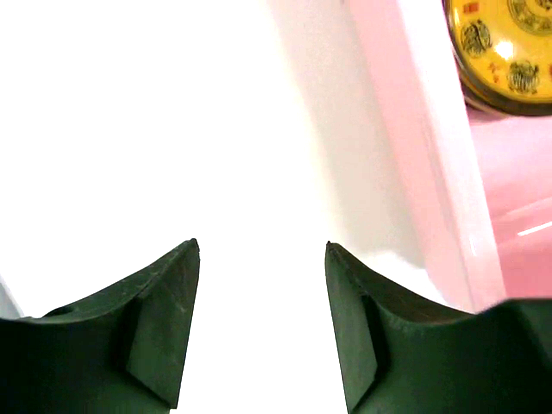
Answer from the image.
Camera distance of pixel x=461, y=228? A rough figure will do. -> 14 cm
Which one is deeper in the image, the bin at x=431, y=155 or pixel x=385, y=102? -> pixel x=385, y=102
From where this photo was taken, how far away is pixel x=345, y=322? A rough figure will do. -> 11 cm
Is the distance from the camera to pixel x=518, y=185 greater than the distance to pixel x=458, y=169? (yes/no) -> yes
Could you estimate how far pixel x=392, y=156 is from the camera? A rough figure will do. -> 28 cm
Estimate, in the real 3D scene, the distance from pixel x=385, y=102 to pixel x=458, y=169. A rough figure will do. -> 15 cm
